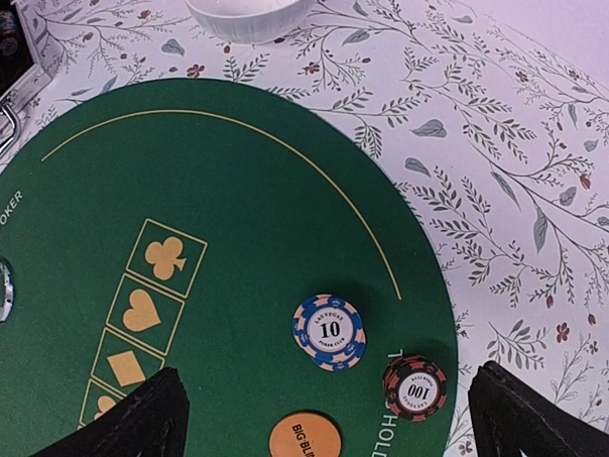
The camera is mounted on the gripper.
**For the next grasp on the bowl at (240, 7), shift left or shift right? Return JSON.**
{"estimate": "left"}

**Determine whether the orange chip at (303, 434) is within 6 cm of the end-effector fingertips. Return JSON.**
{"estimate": false}

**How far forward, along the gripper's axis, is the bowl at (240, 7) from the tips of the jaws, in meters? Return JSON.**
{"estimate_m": 0.270}

